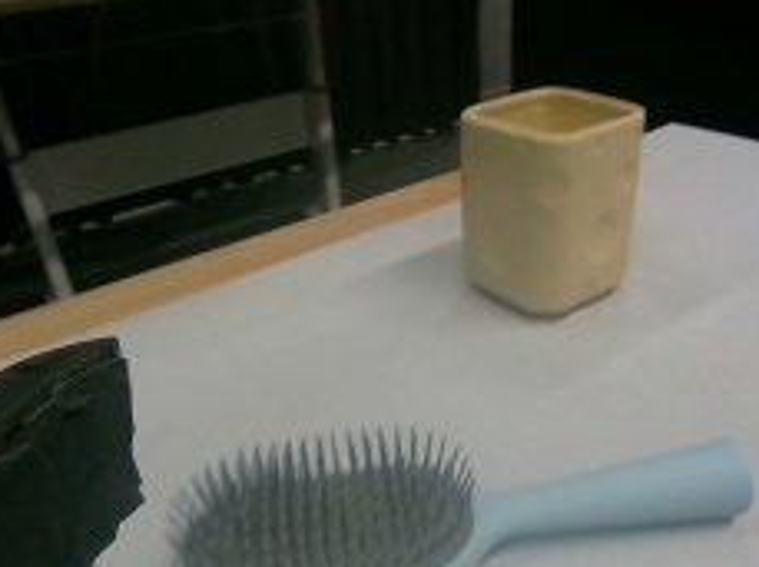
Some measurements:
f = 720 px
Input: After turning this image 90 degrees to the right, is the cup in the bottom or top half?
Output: bottom
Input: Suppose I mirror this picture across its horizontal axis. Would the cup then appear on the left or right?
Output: right
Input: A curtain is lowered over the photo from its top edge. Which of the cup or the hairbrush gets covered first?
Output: the cup
